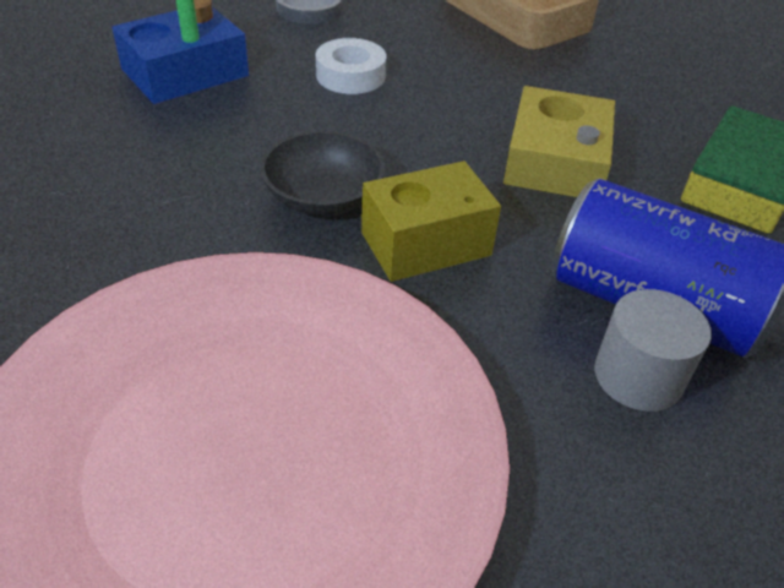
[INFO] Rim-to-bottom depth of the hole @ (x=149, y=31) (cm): 0.5 cm
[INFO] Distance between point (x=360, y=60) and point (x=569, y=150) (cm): 21.9 cm
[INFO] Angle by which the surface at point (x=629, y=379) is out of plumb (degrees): 0°
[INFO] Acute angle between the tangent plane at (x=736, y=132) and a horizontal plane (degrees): 0°
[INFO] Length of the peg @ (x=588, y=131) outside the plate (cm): 0.6 cm
